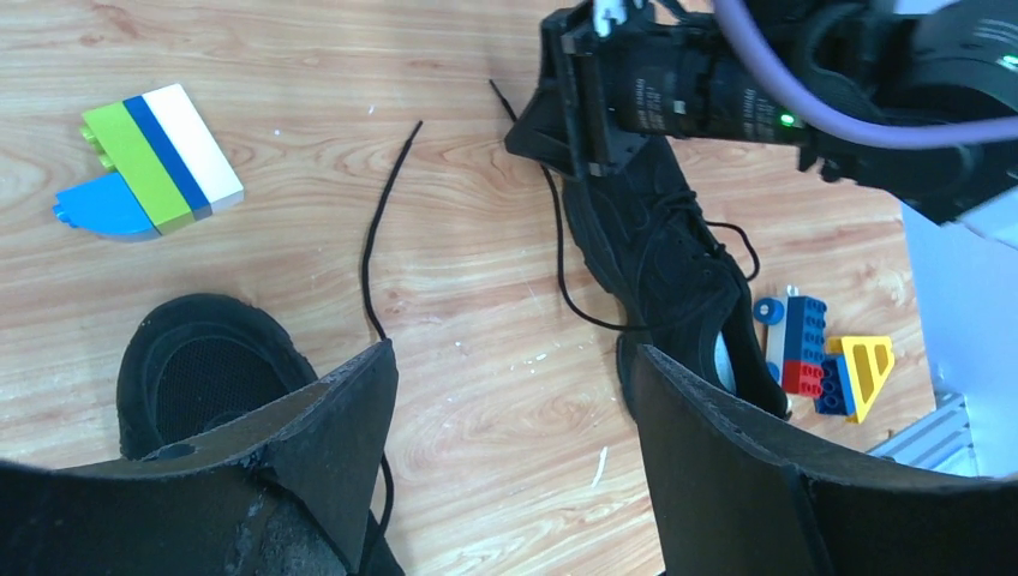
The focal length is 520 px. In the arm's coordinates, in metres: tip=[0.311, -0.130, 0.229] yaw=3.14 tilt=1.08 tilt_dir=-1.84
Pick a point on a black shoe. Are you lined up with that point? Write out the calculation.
Black shoe: pixel (659, 263)
Going straight down, the gripper lands at: (364, 355)
Gap right in the picture ≈ 0.194 m
Gap up in the picture ≈ 0.070 m
Picture right, in the arm's axes = (cos(yaw), sin(yaw)) = (cos(3.14), sin(3.14)) = (-1.000, 0.002)
Picture up, in the arm's axes = (-sin(yaw), cos(yaw)) = (-0.002, -1.000)
Move = gap right × picture right + gap up × picture up = 0.194 × (-1.000, 0.002) + 0.070 × (-0.002, -1.000) = (-0.194, -0.070) m
Goal = tip + move = (0.311, -0.130) + (-0.194, -0.070) = (0.117, -0.200) m
Distance to move = √((-0.194)² + (-0.070)²) = 0.206 m
Lined up (within 0.02 m)? 0.206 ≥ 0.02, so no
